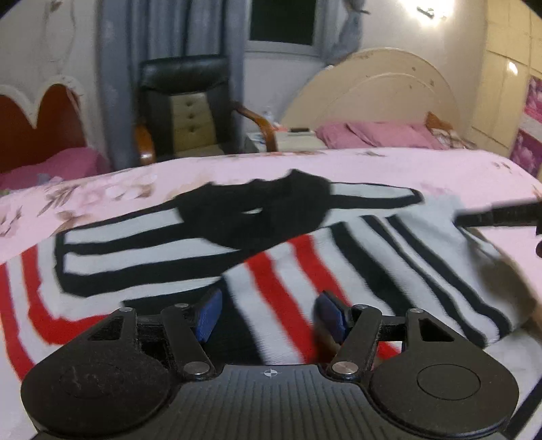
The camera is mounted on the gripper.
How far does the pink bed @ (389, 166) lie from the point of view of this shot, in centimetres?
approximately 33.4 cm
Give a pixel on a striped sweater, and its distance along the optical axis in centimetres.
(271, 257), 17.0 cm
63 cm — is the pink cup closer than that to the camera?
I can't spot any pink cup.
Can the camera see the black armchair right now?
yes
